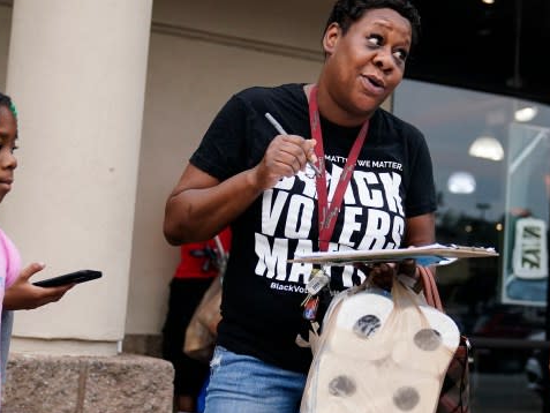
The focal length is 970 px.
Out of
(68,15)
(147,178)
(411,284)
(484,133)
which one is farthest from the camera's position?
(484,133)

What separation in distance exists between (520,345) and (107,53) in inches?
172

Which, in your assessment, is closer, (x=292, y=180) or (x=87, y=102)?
(x=292, y=180)

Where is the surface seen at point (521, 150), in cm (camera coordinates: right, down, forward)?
(195, -44, 751)

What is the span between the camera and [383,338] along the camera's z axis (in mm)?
2238

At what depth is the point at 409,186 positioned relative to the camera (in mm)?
2795

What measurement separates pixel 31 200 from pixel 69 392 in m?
0.84

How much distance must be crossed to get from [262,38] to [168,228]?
13.1ft

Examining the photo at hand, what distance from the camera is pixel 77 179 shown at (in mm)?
4307

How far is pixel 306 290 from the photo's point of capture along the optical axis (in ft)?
8.16

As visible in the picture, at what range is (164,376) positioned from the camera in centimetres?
439

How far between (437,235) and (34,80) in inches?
151

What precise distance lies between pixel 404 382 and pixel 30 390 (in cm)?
238

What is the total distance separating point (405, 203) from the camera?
2.77 meters

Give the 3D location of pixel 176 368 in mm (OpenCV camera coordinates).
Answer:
(-573, 953, 5840)

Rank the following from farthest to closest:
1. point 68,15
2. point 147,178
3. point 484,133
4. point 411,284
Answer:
point 484,133
point 147,178
point 68,15
point 411,284

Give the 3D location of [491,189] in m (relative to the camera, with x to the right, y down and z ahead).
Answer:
(1.69, -0.13, 7.44)

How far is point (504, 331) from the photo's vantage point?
7.43 meters

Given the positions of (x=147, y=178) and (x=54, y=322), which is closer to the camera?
(x=54, y=322)

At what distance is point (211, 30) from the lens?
6263 millimetres

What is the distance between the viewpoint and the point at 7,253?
265cm

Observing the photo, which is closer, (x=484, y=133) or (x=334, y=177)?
(x=334, y=177)

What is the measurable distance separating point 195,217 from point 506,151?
5.38 meters
